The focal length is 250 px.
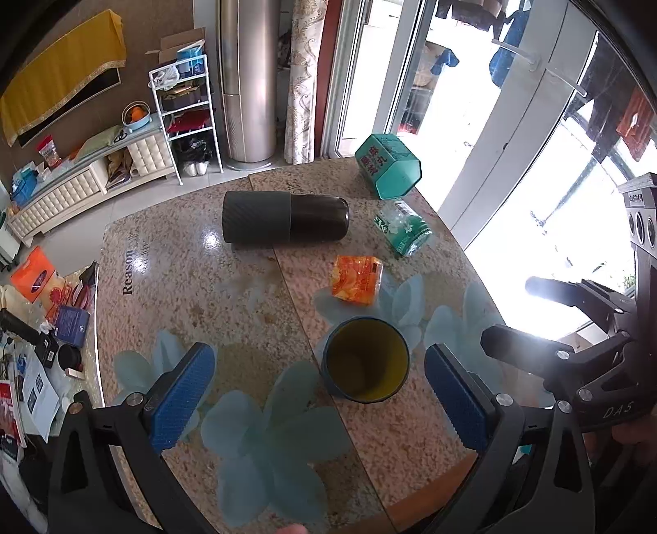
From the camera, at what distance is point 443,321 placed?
34.8 cm

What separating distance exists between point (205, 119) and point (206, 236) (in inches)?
52.76

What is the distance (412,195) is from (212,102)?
140.7 centimetres

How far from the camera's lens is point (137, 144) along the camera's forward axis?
3.708ft

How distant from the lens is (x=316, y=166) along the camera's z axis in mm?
488

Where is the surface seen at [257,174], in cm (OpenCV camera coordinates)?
(-12.9, -19.3, 45.7)

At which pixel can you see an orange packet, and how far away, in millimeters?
[357, 281], 300 millimeters

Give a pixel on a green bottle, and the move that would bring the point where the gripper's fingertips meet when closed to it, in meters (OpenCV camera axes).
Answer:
(405, 228), offset (0.120, -0.100, 0.223)

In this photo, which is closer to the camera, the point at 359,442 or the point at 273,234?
the point at 359,442

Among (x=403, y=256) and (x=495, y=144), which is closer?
(x=403, y=256)

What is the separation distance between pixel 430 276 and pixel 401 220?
10.7cm

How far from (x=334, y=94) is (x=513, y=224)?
1.277 metres

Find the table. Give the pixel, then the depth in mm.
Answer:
(184, 263), 349 mm

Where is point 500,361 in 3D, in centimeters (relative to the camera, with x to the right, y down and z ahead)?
(29.0, 14.5, 32.0)

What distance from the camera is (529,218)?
56.1 centimetres

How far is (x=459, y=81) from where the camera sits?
3.533ft

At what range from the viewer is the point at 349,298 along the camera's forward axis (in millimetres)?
315

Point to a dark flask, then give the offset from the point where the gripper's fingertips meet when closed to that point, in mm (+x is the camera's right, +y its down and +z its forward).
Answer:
(285,219), offset (-50, -106, 196)

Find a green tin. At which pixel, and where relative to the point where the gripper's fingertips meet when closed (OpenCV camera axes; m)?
(388, 166), offset (0.109, -0.214, 0.254)

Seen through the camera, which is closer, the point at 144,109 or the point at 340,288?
the point at 340,288

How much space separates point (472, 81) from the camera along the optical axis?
1.014 m

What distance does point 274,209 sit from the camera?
32.2 cm

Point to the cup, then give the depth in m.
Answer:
(367, 360), 0.286 m
